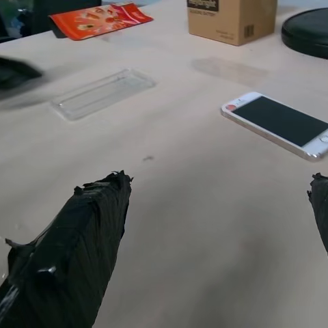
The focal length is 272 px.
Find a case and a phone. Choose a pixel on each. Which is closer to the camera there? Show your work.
Case: at (102, 92), depth: about 35.3 cm
Phone: at (283, 124), depth: about 25.4 cm
Comparison: 25.4 < 35.3
Closer to the camera: phone
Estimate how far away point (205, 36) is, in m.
0.490
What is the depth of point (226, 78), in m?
0.355
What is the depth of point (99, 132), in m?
0.281
